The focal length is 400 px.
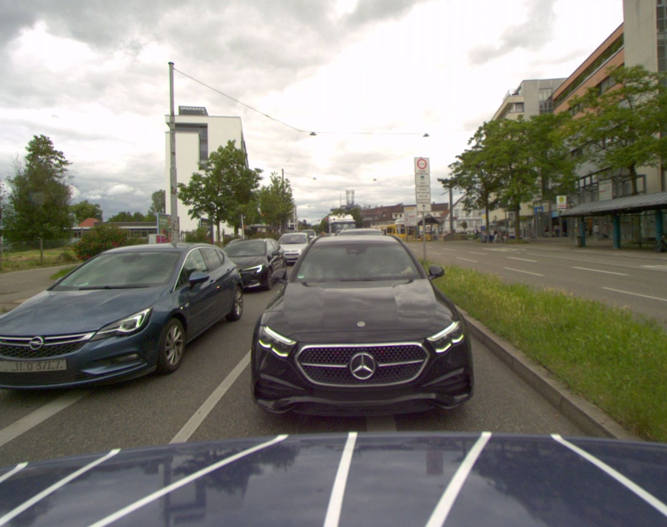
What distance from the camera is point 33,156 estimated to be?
5281cm

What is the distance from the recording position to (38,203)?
50882 mm

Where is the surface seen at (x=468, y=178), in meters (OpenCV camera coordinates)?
(14.08, -8.85, 39.74)

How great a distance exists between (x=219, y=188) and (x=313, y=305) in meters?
26.7

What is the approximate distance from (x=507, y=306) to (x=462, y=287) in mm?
2959

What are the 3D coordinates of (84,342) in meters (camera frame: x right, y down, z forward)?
(-2.32, 0.72, 3.91)

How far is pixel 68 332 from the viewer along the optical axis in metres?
4.01

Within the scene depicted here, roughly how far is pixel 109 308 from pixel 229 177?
2445 cm

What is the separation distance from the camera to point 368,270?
20.9 ft

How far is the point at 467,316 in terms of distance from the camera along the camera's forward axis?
6.65 metres

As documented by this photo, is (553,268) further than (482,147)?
No

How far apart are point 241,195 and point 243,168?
2.83m

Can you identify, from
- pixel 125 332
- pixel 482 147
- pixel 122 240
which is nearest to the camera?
pixel 125 332

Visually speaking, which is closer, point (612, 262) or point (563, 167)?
point (612, 262)

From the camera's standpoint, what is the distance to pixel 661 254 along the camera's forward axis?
70.1 feet

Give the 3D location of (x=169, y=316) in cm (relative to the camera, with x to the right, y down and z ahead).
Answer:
(-186, 59, 471)

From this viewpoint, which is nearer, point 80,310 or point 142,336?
point 142,336

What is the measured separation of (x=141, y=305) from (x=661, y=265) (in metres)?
21.7

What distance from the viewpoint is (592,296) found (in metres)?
9.68

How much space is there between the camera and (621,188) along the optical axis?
33.3 meters

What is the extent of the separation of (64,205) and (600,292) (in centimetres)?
5749

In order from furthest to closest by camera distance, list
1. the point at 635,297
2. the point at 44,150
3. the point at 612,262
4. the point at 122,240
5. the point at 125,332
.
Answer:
the point at 44,150 → the point at 612,262 → the point at 122,240 → the point at 635,297 → the point at 125,332

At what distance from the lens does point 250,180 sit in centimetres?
2981
